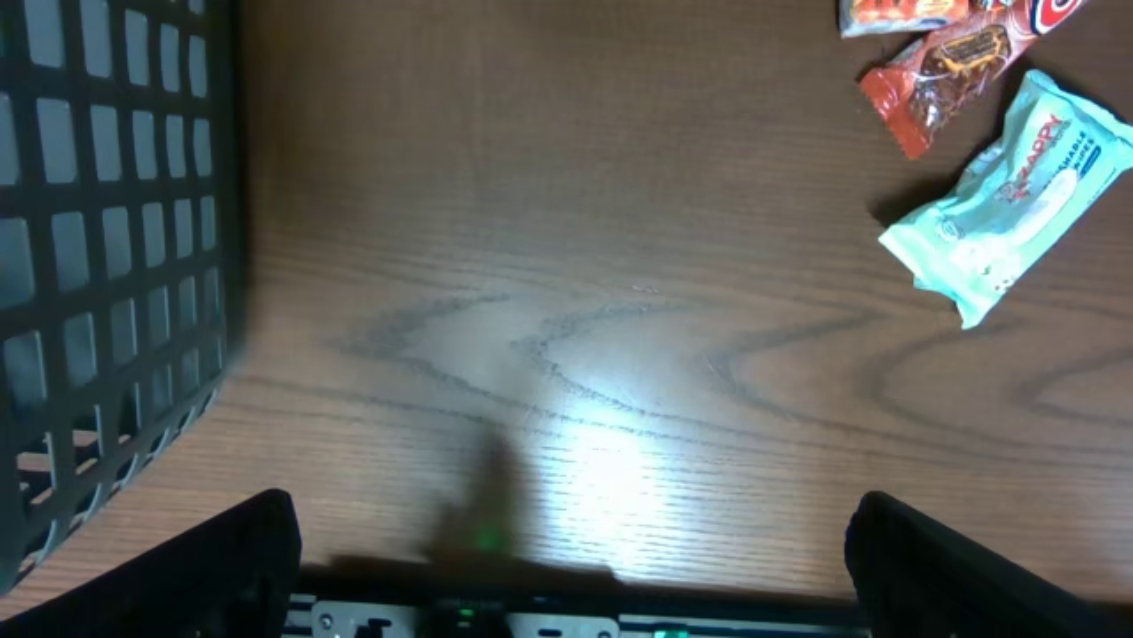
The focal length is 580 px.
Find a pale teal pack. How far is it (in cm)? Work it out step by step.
Location: (974, 238)
Endpoints: (974, 162), (1057, 236)
Size in pixels = sqrt((1057 - 974)**2 + (236 - 162)**2) = 111 px
Real size ~ 5.5 cm
Depth = focal length * real size / size in pixels = 580 * 5.5 / 111 = 28.7 cm
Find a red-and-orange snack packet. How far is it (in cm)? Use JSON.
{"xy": [917, 89], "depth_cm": 29.5}
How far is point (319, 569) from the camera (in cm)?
39.7
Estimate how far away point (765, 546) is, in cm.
38.3
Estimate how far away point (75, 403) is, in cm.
20.8
